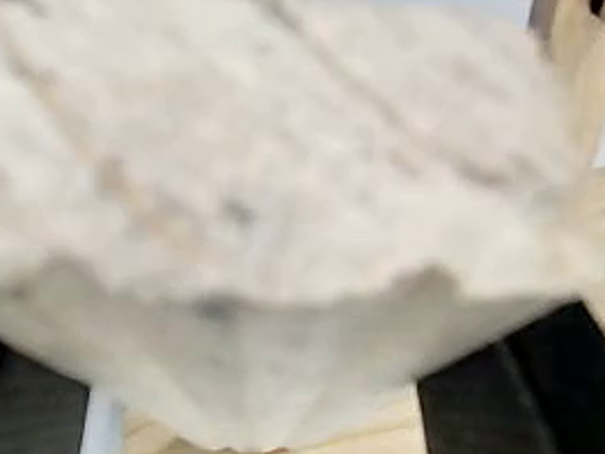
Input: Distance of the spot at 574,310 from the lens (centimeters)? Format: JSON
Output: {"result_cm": 7.4}
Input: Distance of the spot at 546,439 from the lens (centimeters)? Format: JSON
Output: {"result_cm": 6.3}
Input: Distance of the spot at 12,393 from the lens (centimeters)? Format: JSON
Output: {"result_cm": 6.6}
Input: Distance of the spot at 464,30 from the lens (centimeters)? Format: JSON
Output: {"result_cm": 6.6}
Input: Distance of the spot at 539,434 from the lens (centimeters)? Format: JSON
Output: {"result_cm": 6.4}
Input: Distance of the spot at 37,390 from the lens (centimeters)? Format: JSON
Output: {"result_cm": 7.2}
